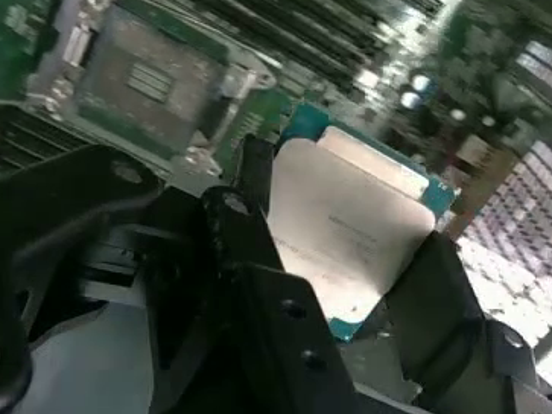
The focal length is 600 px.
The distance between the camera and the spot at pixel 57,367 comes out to 0.34 metres.
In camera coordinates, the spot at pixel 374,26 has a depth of 0.28 metres.
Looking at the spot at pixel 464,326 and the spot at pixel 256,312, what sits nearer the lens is the spot at pixel 256,312.
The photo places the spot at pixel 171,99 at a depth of 0.30 metres.
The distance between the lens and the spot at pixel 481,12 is 0.28 metres.
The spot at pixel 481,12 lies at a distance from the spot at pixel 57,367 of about 0.29 metres.
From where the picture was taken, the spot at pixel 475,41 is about 0.29 metres away.
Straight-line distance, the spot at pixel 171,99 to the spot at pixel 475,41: 0.15 metres.
